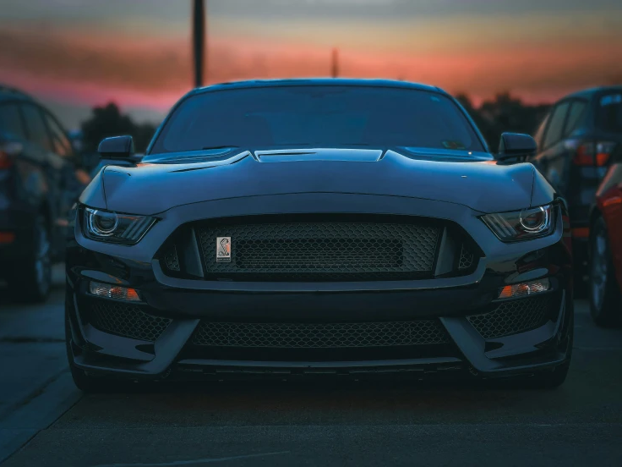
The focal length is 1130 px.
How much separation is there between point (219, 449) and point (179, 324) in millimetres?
726

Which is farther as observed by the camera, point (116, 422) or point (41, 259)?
point (41, 259)

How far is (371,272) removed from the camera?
4668 millimetres

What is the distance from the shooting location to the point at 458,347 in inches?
182

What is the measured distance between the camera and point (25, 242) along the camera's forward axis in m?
9.57

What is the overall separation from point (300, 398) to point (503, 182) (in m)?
1.32

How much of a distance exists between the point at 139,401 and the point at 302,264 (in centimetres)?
103

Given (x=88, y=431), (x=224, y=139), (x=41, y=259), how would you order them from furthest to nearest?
(x=41, y=259) → (x=224, y=139) → (x=88, y=431)

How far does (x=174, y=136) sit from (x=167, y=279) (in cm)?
183

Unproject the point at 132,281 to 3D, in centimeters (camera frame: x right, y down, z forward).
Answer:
(-75, 20, 473)

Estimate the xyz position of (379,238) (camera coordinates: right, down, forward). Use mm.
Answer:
(288, 23, 4711)

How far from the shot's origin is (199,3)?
23593 mm

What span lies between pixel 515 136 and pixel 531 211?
1.07 metres

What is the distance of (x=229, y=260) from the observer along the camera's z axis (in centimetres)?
470

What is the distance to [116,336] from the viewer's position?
4.79 meters

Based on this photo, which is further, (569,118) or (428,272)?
(569,118)

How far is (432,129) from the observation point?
636 cm

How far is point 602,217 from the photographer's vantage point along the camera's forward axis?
7.91 m

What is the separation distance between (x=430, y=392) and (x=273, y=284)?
1023 mm

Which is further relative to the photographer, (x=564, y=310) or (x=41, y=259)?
(x=41, y=259)

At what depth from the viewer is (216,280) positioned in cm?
466

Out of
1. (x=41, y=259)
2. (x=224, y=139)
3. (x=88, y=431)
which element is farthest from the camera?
(x=41, y=259)

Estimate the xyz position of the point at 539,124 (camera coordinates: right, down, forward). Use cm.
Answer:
(234, -111, 1156)
